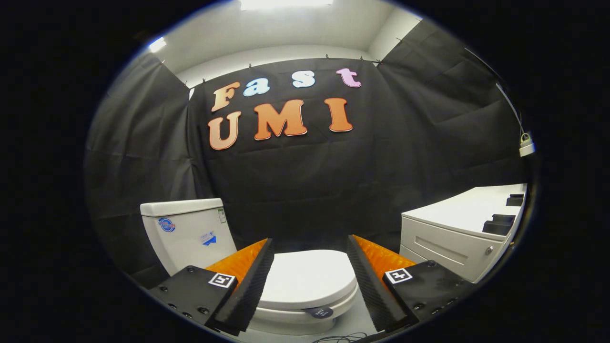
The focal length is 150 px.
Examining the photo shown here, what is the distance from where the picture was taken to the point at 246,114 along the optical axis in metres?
1.140

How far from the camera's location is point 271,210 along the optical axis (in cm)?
117.1

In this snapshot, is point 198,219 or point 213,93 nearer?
point 198,219

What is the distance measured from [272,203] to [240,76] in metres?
1.454

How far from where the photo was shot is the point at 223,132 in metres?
1.150

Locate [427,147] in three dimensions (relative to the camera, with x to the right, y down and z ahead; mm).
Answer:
(1028, -262, 1020)

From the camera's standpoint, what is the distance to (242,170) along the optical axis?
3.821 ft

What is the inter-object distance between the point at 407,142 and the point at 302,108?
3.064 ft

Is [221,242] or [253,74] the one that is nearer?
[221,242]

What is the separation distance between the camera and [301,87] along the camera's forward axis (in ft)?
3.683

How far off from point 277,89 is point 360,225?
1.513 m

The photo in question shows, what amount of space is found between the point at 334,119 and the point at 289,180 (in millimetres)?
645

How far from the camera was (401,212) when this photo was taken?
1126 millimetres

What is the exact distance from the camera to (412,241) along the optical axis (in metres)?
0.391

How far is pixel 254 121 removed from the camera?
114.2 cm

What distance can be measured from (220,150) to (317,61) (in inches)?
53.37

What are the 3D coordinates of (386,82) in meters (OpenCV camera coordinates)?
(0.721, -0.992, 1.045)

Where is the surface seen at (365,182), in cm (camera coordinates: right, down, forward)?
(43.4, 7.2, 114.3)

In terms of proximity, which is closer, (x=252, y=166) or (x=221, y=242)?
(x=221, y=242)

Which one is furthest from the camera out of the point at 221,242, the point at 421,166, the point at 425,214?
the point at 421,166

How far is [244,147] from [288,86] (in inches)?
28.35

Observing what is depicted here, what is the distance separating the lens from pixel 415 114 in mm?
1022

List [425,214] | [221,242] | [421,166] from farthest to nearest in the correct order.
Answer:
[421,166] > [221,242] > [425,214]
